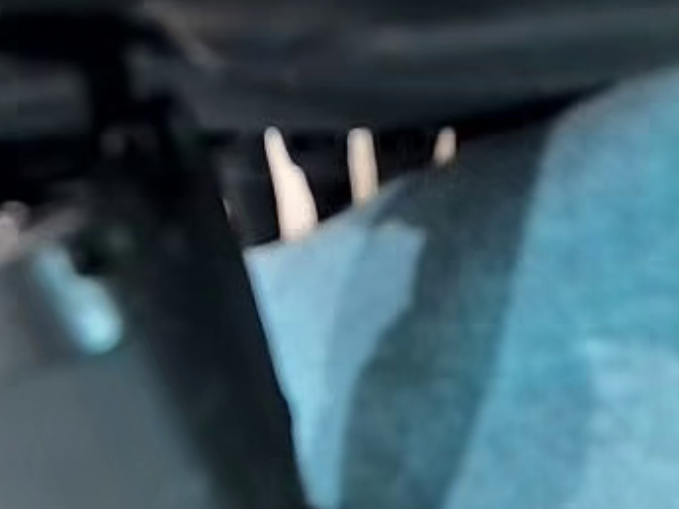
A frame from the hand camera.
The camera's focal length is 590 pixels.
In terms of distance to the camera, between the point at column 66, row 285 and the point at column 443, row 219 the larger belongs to the point at column 443, row 219.
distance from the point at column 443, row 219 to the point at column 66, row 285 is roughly 2 inches
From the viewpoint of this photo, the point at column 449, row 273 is 4 inches away.
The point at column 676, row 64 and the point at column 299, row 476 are 3 inches apart.
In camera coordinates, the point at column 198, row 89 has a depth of 3 inches.
